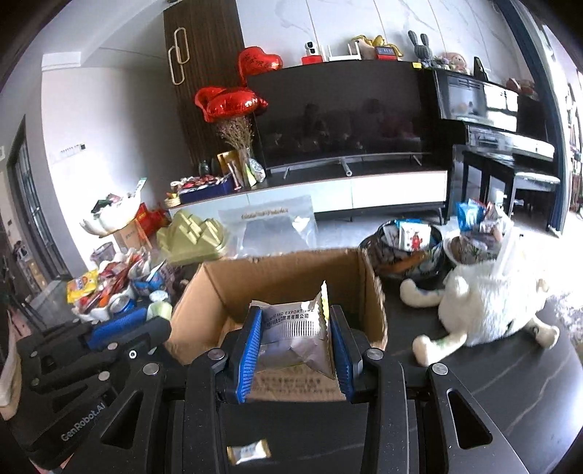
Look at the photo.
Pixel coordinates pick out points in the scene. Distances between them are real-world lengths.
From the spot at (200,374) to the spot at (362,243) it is 511 millimetres.
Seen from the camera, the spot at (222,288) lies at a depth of 343 millimetres.
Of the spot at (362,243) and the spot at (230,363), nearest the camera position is the spot at (230,363).
